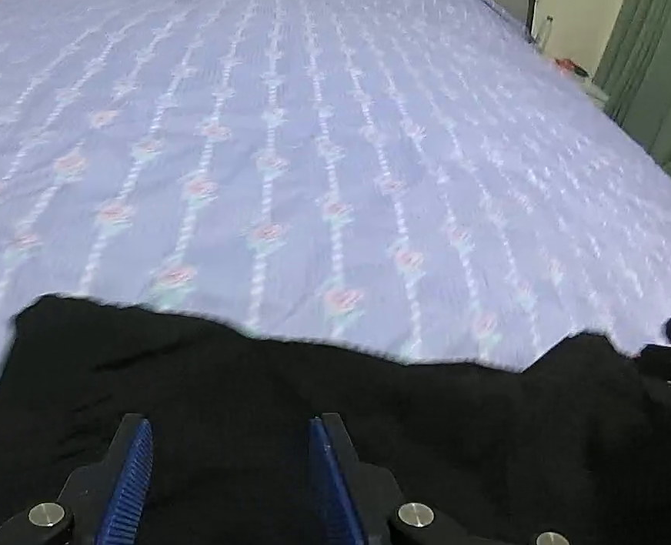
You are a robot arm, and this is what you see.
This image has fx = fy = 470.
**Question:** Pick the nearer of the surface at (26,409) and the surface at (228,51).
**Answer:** The surface at (26,409).

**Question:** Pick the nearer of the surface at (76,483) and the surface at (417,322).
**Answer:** The surface at (76,483).

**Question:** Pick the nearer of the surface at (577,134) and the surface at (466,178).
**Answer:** The surface at (466,178).

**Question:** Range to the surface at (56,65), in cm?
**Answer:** 43.2 centimetres.

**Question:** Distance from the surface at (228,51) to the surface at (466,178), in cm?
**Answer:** 32.9 centimetres.

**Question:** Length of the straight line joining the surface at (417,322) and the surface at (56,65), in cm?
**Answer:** 46.8 centimetres.

